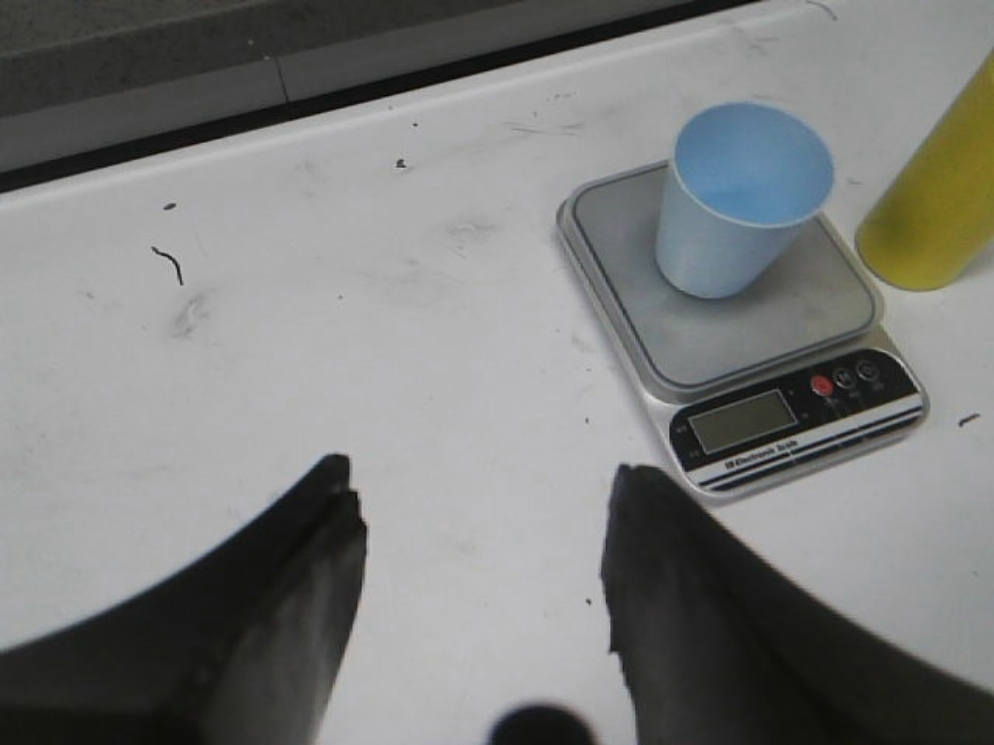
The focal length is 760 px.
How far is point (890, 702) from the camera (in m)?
0.063
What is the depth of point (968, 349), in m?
0.452
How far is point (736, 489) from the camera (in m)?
0.385
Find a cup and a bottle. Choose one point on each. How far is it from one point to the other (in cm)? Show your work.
Cup: pixel (738, 202), depth ≈ 39.7 cm
Bottle: pixel (941, 196), depth ≈ 41.1 cm
Offset in the image plane ≈ 11.3 cm
Depth offset = 41.1 - 39.7 = 1.4 cm
Distance = sqrt(offset in the image plane^2 + depth offset^2) = sqrt(11.3^2 + 1.4^2) = 11.4 cm
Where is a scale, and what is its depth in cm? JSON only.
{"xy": [746, 320], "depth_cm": 41.2}
